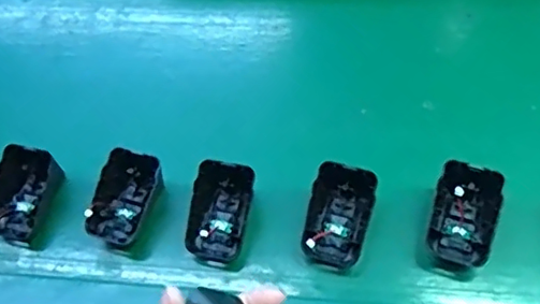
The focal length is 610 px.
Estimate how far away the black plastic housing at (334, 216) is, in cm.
44.3
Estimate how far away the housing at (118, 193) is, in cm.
46.9
